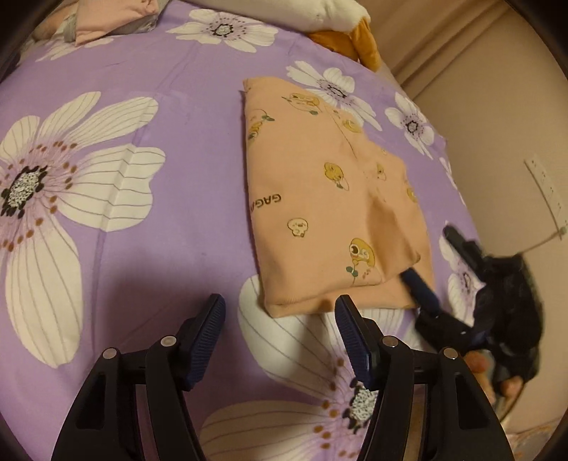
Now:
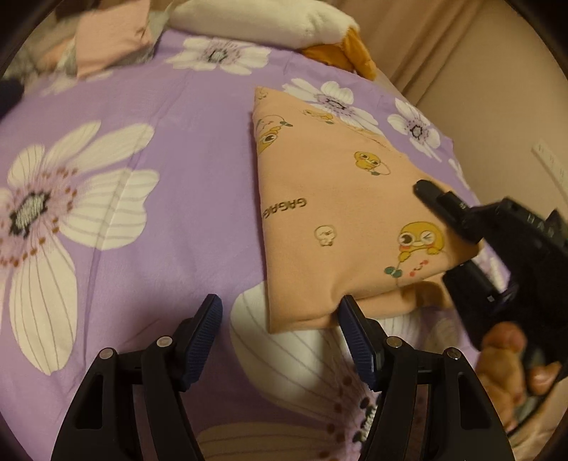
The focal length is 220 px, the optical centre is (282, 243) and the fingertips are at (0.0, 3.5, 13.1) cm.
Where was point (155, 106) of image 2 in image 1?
[158, 78]
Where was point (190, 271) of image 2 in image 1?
[196, 256]
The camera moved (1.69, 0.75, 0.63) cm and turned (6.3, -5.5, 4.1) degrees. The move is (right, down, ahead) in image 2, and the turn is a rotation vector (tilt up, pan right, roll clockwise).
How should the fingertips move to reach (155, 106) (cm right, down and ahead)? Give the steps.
Same point in image 1: (158, 78)
Lens distortion: too large to triangulate
Depth ≈ 19.2 cm
Right of the camera ≈ -15.3 cm
Down from the camera ≈ -16.5 cm
From the fingertips = (right, down, depth) - fingertips = (-15.3, -16.5, 19.2) - (0.0, 3.5, 13.1) = (-15.3, -20.0, 6.1) cm
If I closed now, would that point be between the fingertips? no
